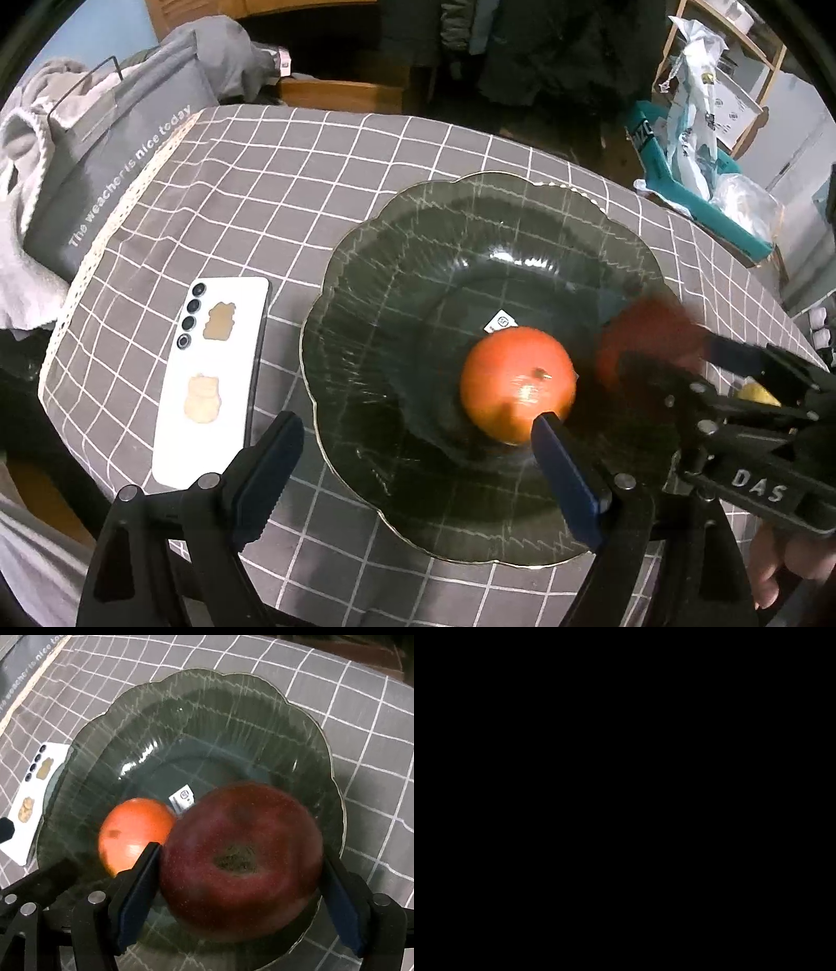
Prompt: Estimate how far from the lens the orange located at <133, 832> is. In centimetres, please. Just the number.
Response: 15.8

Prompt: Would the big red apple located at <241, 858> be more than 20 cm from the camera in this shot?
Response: No

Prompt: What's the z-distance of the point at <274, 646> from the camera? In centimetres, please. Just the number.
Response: 21.2

